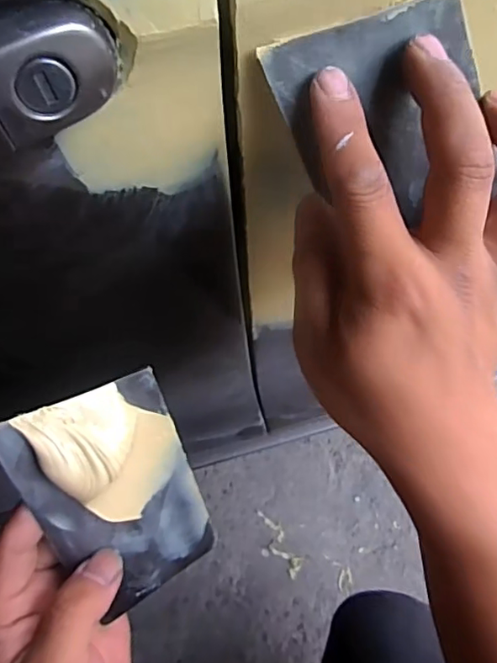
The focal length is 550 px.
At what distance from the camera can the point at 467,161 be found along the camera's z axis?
0.577ft

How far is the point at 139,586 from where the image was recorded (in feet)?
0.974

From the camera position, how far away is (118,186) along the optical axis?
9.22 inches

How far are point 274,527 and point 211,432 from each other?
1.138ft

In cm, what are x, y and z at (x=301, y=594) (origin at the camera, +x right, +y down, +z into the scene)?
(7.9, 39.1, 82.8)

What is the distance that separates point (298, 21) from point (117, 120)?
7.6 centimetres

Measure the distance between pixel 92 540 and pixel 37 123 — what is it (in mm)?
192

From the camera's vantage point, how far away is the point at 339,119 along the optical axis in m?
0.188

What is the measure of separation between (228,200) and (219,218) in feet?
0.041

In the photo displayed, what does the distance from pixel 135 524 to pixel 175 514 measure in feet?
0.070

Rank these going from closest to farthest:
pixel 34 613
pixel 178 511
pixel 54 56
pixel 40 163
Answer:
pixel 54 56, pixel 40 163, pixel 34 613, pixel 178 511

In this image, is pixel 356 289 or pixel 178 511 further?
pixel 178 511

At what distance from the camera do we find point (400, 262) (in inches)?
7.33

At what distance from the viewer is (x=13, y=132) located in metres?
0.182

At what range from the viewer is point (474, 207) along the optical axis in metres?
0.183

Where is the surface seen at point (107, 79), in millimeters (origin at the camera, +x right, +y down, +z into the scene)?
(-48, -87, 186)

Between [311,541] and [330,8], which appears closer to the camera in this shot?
[330,8]

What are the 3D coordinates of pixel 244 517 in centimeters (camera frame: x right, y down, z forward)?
(-0.7, 30.0, 90.0)

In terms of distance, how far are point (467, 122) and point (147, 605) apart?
84.4cm

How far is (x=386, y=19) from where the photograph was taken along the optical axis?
0.191 metres

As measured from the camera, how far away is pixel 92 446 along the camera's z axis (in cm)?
24.1

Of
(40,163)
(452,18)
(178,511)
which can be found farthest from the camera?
(178,511)

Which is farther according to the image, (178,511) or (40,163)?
(178,511)
